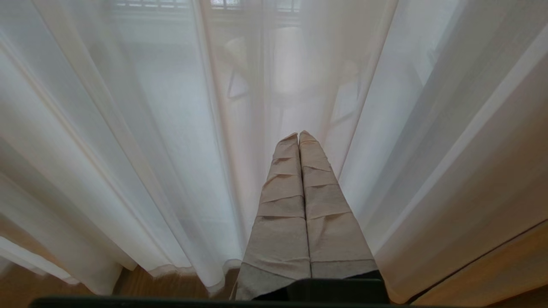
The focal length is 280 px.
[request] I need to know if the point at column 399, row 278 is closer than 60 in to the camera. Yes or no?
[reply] yes
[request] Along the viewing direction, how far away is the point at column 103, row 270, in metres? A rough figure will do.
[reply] 1.03 m
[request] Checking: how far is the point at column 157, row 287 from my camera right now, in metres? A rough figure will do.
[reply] 1.07 m
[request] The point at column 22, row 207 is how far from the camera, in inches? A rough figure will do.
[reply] 28 in
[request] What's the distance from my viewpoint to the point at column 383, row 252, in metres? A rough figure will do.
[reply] 0.87 m
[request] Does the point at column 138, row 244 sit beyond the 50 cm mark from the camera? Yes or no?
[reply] yes
